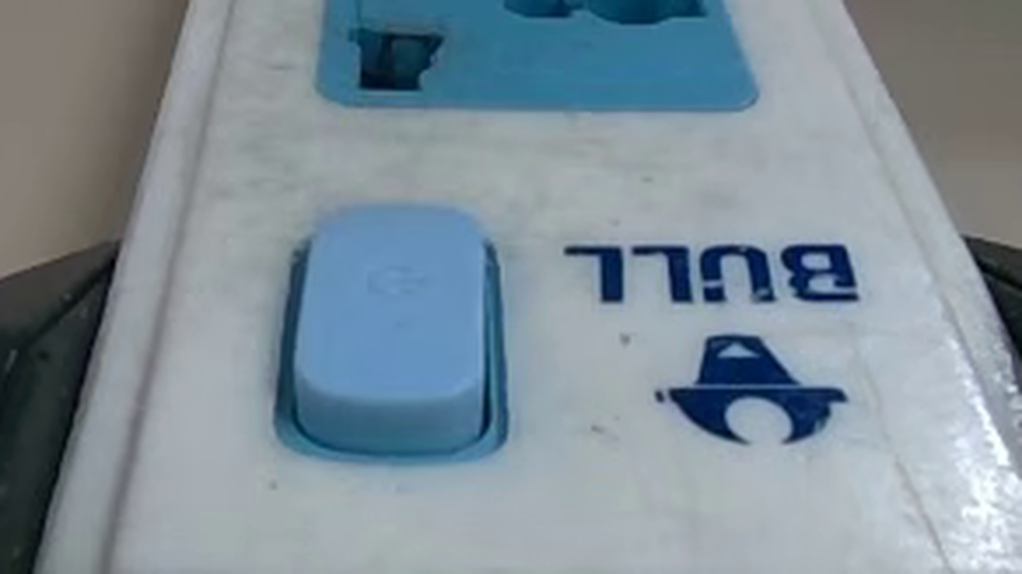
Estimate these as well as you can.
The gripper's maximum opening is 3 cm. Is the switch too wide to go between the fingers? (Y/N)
N
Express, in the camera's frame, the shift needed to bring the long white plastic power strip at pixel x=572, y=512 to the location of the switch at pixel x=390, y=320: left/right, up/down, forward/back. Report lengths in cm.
1.0 cm left, then 0.9 cm up, then 0.6 cm forward
